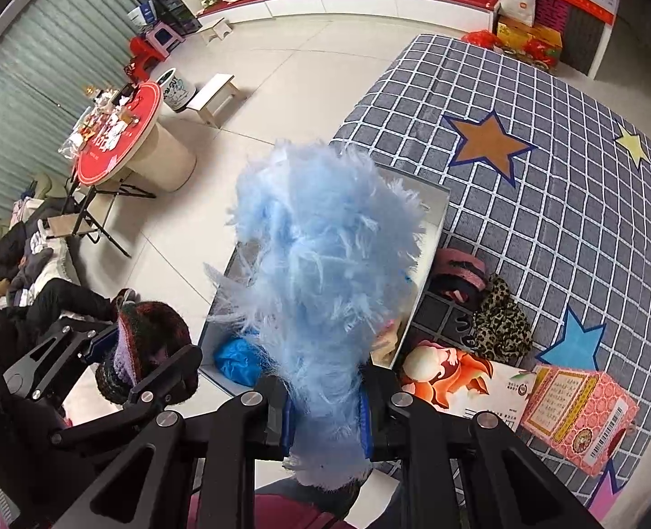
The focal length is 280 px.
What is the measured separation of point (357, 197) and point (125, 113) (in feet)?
4.697

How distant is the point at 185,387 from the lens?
141mm

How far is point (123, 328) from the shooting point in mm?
129

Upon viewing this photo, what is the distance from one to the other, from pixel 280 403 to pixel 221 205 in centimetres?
127.5

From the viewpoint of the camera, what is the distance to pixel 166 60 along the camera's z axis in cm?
218.7

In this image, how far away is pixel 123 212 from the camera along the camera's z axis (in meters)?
1.479

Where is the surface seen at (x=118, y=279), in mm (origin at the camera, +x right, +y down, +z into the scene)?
(-1246, 81, 1343)

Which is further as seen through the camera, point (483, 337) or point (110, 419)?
point (483, 337)

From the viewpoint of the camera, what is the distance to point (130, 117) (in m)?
0.948

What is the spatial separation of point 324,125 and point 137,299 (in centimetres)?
130.4

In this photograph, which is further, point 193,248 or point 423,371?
point 193,248

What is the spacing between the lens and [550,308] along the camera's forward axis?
0.281 meters

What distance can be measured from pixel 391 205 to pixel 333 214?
0.022 m

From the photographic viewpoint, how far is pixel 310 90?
4.213 ft

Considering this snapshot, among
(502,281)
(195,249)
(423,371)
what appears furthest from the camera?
(195,249)

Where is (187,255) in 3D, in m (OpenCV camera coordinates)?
(-0.655, -0.044, 1.210)

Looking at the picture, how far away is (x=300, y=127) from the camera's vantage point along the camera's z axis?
1221mm

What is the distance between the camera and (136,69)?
2.149 m

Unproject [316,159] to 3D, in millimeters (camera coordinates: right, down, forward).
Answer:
(-3, -36, 90)

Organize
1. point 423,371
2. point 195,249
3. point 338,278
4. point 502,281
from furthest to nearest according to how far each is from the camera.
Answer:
point 195,249 > point 502,281 > point 423,371 > point 338,278

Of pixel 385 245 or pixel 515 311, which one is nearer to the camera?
pixel 385 245

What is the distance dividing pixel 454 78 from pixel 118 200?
6.739ft

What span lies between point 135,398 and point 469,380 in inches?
11.11
